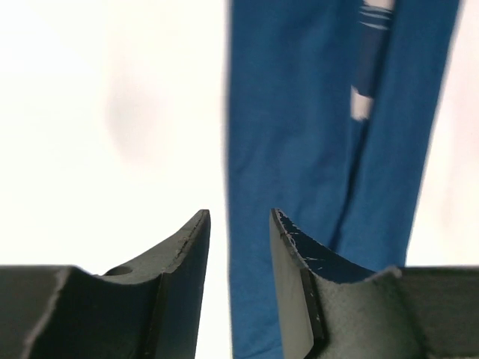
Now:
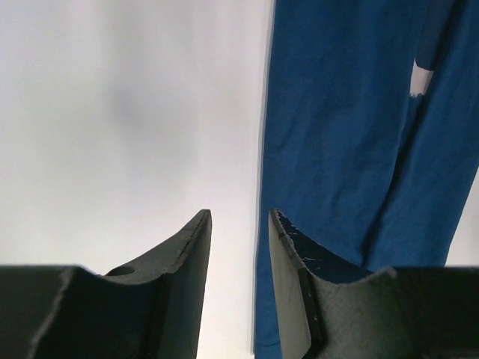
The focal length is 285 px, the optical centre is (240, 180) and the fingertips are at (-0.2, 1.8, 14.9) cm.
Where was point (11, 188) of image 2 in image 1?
out of view
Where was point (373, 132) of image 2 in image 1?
[324, 151]
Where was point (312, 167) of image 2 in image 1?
[272, 186]
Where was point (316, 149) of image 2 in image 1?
[275, 170]
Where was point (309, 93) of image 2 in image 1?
[264, 121]
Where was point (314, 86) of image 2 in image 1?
[268, 115]
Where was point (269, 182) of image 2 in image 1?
[234, 201]
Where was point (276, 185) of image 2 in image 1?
[241, 204]
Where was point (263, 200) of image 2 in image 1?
[230, 218]
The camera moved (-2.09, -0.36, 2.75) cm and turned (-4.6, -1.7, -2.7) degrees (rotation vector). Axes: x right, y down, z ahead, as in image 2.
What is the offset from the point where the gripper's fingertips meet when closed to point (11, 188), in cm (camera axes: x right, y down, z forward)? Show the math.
In image 1: out of view, so can't triangulate
Depth: about 20.1 cm
Right of the camera: about -16.4 cm
Down from the camera: about 0.6 cm
From the fingertips = (right, down, depth) - fingertips = (-16.4, 0.6, 20.1) - (-0.2, 1.8, 14.9) = (-16.2, -1.2, 5.2) cm
If I closed now, would that point be between the fingertips? no
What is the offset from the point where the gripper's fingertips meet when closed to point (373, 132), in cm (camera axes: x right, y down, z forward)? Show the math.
In image 1: (324, 151)
Lens distortion: small
With the camera's turn undone = (324, 151) rotated by (4.6, 1.7, 2.7) degrees = (336, 132)
Disparity in x = 336 - 373 = -37 px
Pixels from centre = 336 - 240 = 96 px
Depth = (focal length * move right - pixels from centre * move ahead) / disparity = (285 * (-2.09) - 96 * 2.75) / (-37) = (-595.65 - 264) / (-37) = -859.65 / (-37) = 23.2 cm
Right of the camera = (x - centre x) * depth / focal length = (373 - 240) * 23.2 / 285 = 10.8 cm
Down from the camera = (y - centre y) * depth / focal length = (132 - 180) * 23.2 / 285 = -3.9 cm
From the fingertips = (right, down, depth) - fingertips = (10.8, -3.9, 23.2) - (-0.2, 1.8, 14.9) = (11.0, -5.7, 8.3) cm
If I closed now, would that point be between the fingertips? no
